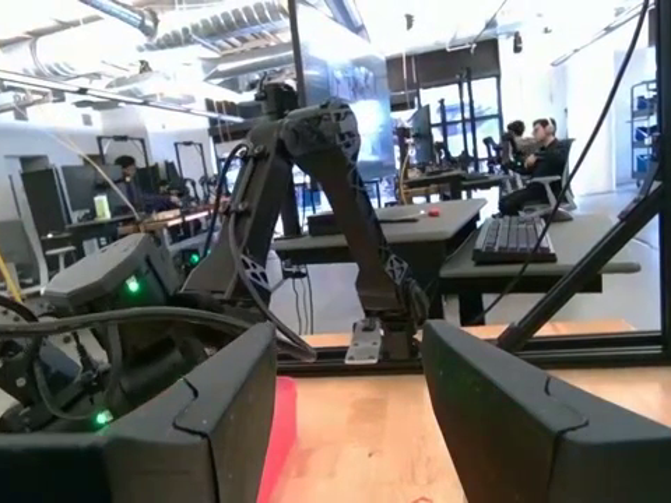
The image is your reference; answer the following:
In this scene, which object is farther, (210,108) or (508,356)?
(210,108)

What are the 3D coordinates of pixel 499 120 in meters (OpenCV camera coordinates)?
(1.668, -1.336, 4.757)

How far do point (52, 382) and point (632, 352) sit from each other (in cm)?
67.5

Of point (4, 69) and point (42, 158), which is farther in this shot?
point (42, 158)

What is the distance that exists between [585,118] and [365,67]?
4.298m

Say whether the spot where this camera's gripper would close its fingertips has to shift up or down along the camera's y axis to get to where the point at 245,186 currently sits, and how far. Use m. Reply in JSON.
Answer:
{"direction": "up", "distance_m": 0.081}

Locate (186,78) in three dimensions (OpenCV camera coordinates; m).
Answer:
(-1.655, -1.911, 4.912)

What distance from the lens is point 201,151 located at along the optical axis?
5029 millimetres

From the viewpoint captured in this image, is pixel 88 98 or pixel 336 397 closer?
pixel 336 397

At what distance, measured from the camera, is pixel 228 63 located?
487.9 cm

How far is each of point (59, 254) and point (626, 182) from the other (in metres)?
5.386

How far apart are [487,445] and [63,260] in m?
4.221

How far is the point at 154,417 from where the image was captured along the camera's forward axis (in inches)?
2.38

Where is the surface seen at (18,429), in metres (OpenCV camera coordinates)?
(-0.221, 0.125, 0.297)

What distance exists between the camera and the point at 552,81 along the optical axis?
4.817m

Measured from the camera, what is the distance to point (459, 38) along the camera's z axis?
4.702m

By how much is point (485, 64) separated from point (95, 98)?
4151 millimetres

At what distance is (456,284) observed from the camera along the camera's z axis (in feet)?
3.115

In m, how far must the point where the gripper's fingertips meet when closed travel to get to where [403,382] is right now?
0.574

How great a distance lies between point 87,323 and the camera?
10.86 inches

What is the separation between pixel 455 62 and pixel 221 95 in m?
2.547

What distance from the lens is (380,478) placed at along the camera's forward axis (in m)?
0.457

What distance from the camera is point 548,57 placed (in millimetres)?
4783

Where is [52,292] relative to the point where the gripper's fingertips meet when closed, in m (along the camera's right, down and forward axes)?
(-0.190, 0.007, 0.175)

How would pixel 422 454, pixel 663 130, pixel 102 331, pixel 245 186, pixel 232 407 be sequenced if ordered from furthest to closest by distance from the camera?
pixel 663 130
pixel 422 454
pixel 245 186
pixel 102 331
pixel 232 407

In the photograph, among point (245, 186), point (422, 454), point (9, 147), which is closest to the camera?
point (245, 186)

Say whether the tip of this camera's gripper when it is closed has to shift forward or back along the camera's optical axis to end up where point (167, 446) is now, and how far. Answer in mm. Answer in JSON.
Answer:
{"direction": "back", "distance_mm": 65}
